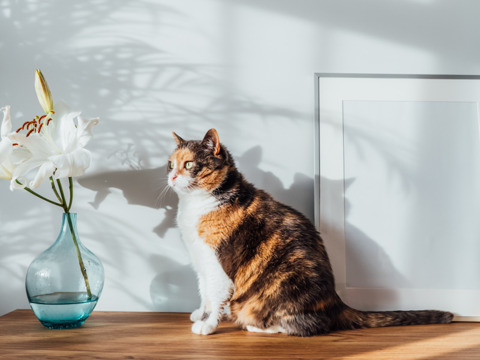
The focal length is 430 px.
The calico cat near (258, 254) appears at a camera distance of 0.688 metres.
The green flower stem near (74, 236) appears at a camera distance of 0.715 metres.
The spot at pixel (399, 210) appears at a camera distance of 0.805 metres.
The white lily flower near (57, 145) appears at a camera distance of 0.694 metres.
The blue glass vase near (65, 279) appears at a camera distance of 0.698 metres.
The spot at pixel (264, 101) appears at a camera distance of 0.840 metres.
